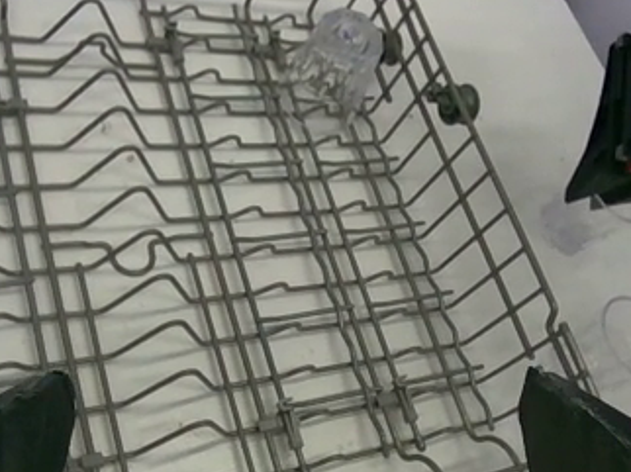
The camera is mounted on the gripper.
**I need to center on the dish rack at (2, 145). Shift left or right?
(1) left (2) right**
(1) left

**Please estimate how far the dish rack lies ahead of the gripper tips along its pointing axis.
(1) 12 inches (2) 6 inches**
(1) 12 inches

